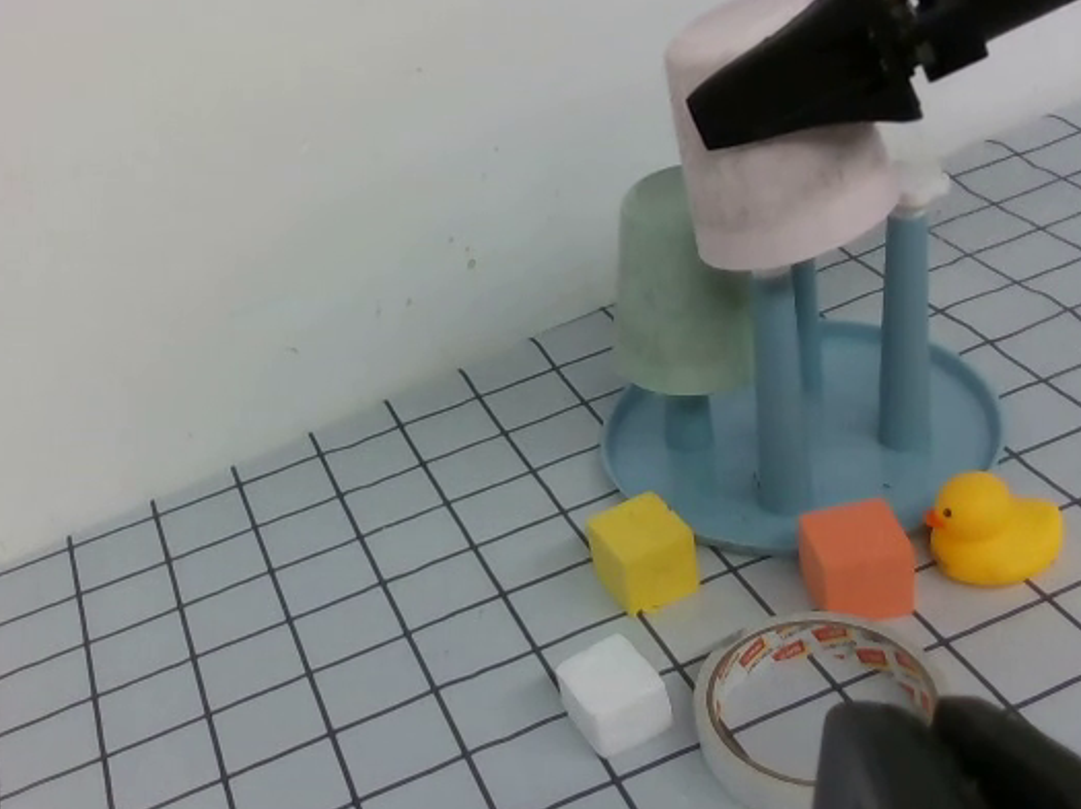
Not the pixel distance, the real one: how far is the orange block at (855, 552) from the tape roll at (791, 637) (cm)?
4

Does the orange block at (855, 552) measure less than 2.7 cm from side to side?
No.

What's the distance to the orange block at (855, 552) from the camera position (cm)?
50

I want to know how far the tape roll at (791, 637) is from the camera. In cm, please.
50

